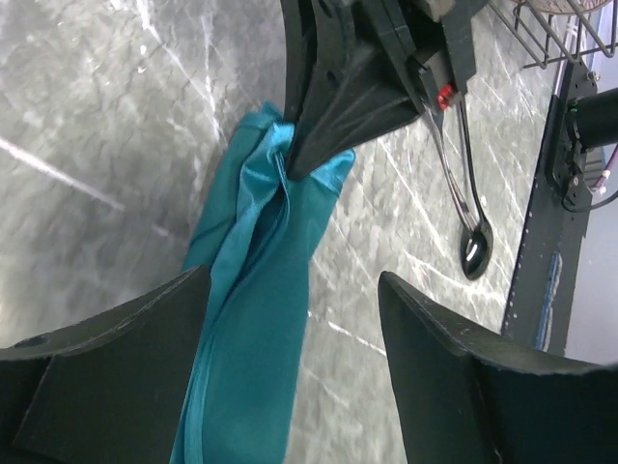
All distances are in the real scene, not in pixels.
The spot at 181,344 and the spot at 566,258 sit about 46 cm from each other.
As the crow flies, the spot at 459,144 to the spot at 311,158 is 20 cm.
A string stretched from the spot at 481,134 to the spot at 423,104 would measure 22 cm.
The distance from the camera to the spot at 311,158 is 20 cm.
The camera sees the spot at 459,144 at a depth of 34 cm.
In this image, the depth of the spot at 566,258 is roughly 43 cm.
